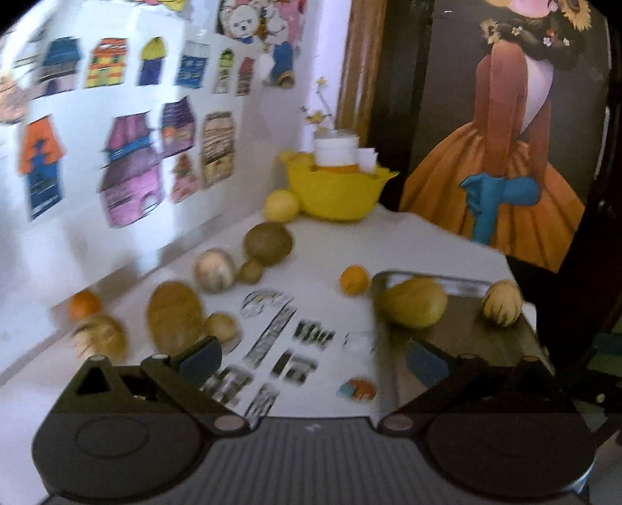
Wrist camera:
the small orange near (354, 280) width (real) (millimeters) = 36
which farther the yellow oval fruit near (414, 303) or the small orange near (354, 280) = small orange
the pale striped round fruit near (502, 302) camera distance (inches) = 11
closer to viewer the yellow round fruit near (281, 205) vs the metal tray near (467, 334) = metal tray
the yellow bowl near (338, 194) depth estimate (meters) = 0.47
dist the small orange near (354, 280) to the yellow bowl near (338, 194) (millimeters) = 198
